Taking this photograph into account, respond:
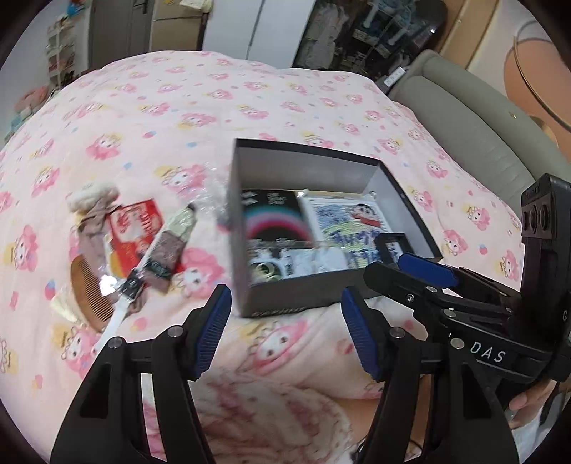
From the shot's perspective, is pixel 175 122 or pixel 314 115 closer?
pixel 175 122

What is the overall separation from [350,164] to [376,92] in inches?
31.93

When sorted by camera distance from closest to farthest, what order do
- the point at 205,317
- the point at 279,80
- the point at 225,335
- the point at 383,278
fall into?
1. the point at 205,317
2. the point at 383,278
3. the point at 225,335
4. the point at 279,80

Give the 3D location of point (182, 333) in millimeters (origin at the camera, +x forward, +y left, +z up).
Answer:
(73, 40, -39)

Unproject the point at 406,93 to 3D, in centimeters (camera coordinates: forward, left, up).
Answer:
(101.4, -76.6, 87.2)

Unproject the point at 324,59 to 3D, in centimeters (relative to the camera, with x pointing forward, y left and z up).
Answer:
(147.4, -35.3, 153.9)

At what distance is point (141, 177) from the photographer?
0.332 m

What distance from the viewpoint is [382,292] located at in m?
0.130

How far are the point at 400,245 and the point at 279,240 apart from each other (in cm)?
23.3

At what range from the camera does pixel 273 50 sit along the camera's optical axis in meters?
1.359

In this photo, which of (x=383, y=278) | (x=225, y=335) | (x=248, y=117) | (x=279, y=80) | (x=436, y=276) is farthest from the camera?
(x=279, y=80)

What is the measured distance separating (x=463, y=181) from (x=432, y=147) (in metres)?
0.198

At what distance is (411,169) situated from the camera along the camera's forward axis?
602 millimetres

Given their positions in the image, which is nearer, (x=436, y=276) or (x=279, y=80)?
(x=436, y=276)

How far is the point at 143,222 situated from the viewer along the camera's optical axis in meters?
0.292

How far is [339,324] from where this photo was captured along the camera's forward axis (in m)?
0.269

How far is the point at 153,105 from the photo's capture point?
0.473m

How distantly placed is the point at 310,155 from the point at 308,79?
2.659 ft

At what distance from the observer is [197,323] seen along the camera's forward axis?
82mm

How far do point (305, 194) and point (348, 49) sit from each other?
76.21 inches

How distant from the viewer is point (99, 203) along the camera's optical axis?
257 mm

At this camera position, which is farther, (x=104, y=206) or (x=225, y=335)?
(x=104, y=206)

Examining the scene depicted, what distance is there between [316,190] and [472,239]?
0.447 metres
